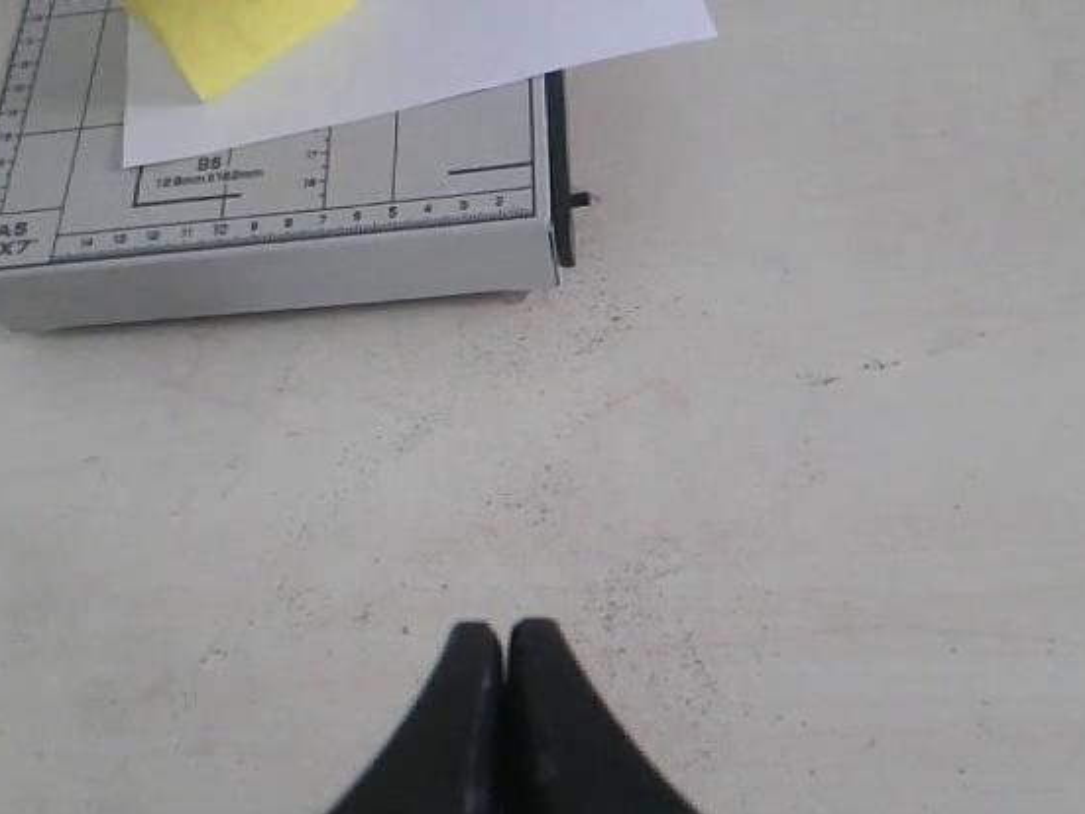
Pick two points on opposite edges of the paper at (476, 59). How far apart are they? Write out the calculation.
Real size ≈ 18.0 cm
Endpoints: (128, 95), (712, 35)
Size in the image = sqrt((712 - 128)^2 + (95 - 35)^2) = 587 px
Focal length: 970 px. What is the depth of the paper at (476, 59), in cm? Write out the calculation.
Depth = focal length * real size / size in the image = 970 * 18.0 / 587 = 29.7 cm
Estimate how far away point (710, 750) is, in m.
0.236
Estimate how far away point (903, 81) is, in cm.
30.9
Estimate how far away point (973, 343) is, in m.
0.268
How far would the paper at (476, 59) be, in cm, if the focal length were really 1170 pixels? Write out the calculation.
Depth = focal length * real size / size in the image = 1170 * 18.0 / 587 = 35.9 cm
